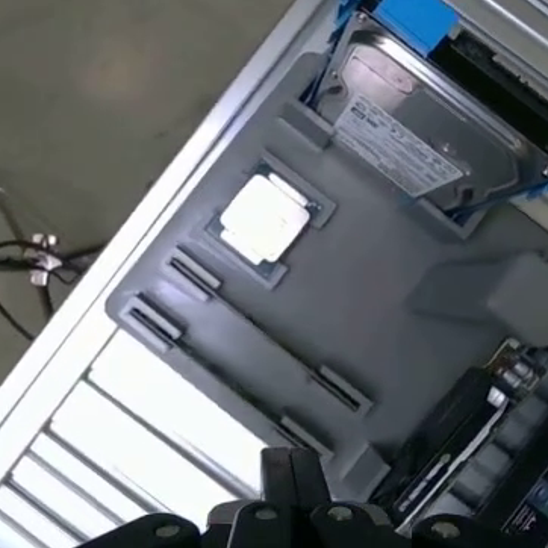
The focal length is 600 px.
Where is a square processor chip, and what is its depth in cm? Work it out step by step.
Location: (264, 220)
Opposite edges: (237, 252), (291, 187)
Apparent size = √((291 - 237)² + (252 - 187)²) = 85 px
Actual size ≈ 5.0 cm
Depth = focal length · actual size / apparent size = 600 · 5.0 / 85 = 35.3 cm
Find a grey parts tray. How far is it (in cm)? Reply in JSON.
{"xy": [395, 252], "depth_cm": 36.4}
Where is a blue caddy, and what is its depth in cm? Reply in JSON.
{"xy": [418, 15], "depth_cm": 21.6}
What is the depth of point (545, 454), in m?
0.348
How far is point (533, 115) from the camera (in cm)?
21.8
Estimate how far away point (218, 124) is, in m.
0.375
